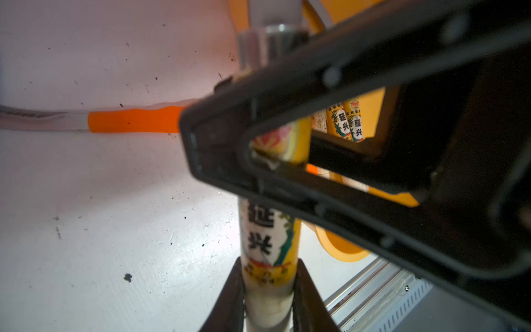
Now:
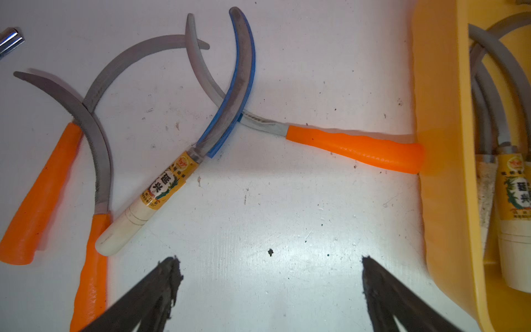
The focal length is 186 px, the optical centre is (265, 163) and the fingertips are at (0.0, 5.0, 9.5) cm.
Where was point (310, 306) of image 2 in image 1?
[200, 304]
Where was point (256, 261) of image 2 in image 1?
[112, 297]
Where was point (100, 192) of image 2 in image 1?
out of view
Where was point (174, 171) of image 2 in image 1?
out of view
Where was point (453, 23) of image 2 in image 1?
out of view
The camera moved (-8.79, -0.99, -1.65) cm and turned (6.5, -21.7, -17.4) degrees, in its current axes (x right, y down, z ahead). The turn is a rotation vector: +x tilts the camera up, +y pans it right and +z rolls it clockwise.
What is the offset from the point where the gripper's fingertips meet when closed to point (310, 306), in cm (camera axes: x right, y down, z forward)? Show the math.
In image 1: (200, 304)
Lens distortion: small
Without the rotation = (200, 304) rotated by (-6.5, 21.7, 17.4) degrees = (228, 308)
Shift in x = 228 - 310 = -82 px
Pixels from centre = 228 - 265 = -37 px
Depth = (focal length * move right - pixels from centre * move ahead) / shift = (186 * (-8.79) - (-37) * (-1.65)) / (-82) = (-1634.94 - 61.05) / (-82) = -1695.99 / (-82) = 20.7 cm
Right of the camera ~ 5.0 cm
Down from the camera ~ 15.0 cm
From the fingertips = (right, down, depth) - fingertips = (5.0, 15.0, 20.7) - (0.0, 5.0, 9.5) = (5.0, 10.0, 11.2) cm
Between the fingers? no
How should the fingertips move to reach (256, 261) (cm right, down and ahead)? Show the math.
In image 1: (112, 297)
Lens distortion: small
Without the rotation = (112, 297) rotated by (-6.5, 21.7, 17.4) degrees = (171, 260)
Shift in x = 171 - 256 = -85 px
Pixels from centre = 171 - 265 = -94 px
Depth = (focal length * move right - pixels from centre * move ahead) / shift = (186 * (-8.79) - (-94) * (-1.65)) / (-85) = (-1634.94 - 155.1) / (-85) = -1790.04 / (-85) = 21.1 cm
Right of the camera ~ -1.0 cm
Down from the camera ~ 10.5 cm
From the fingertips = (right, down, depth) - fingertips = (-1.0, 10.5, 21.1) - (0.0, 5.0, 9.5) = (-1.0, 5.5, 11.6) cm
Between the fingers? no
